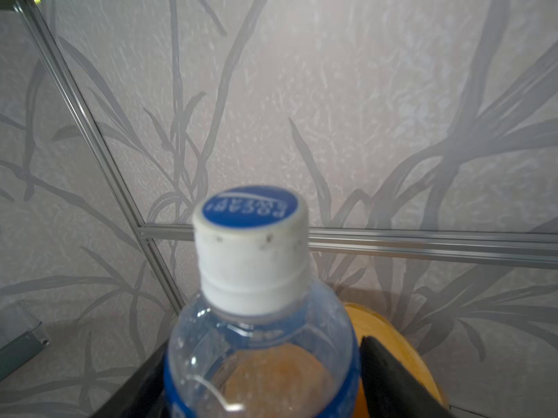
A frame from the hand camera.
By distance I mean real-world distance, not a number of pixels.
Based on this photo, what's the distance between point (407, 151) and point (306, 36)? Round it. Reply in plain English.
=> The real-world distance between point (407, 151) and point (306, 36) is approximately 21 centimeters.
dist point (419, 284) to point (32, 345)? Round it. Reply in plain English.
=> Point (419, 284) and point (32, 345) are 77 centimeters apart.
Find the distance between point (419, 284) and the camera. Round it. Reply in plain English.
=> Seen from the camera, point (419, 284) lies at a depth of 44 centimeters.
So which is further, point (32, 345) or point (407, 151)? Reply in plain English.
=> Comparing how far point (32, 345) and point (407, 151) are from the camera, the farther is point (32, 345).
Point (105, 93) or point (314, 16): which one is farther away from the camera? Reply in plain English.
=> Of point (105, 93) and point (314, 16), the more distant from the viewpoint is point (105, 93).
Using depth, how far is point (314, 16) from point (105, 93)? Round it. Reply in plain English.
=> distance from point (314, 16) to point (105, 93) is roughly 52 centimeters
Give me the depth of point (351, 110). Round it. Reply in plain English.
=> From the viewpoint of this photo, point (351, 110) is 36 centimeters away.
